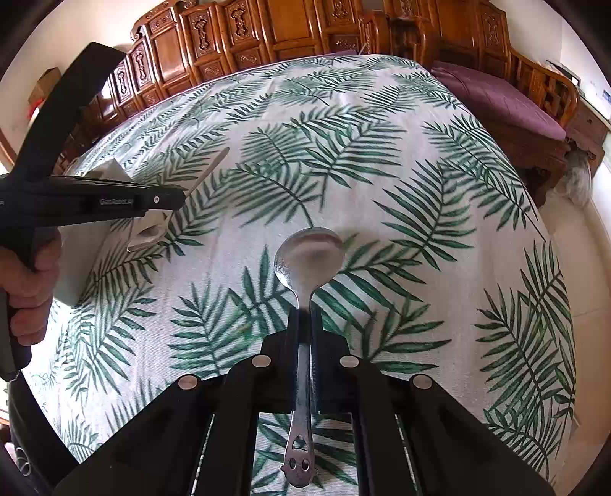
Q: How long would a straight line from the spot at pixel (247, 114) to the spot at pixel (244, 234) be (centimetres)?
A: 22.5 cm
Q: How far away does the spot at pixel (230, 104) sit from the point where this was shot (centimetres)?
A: 33.2 cm
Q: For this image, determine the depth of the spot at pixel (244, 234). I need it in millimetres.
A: 176 mm
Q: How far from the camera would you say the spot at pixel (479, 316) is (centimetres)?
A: 11.4 cm
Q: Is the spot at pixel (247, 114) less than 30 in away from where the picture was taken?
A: yes
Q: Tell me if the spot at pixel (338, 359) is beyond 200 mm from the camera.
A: no
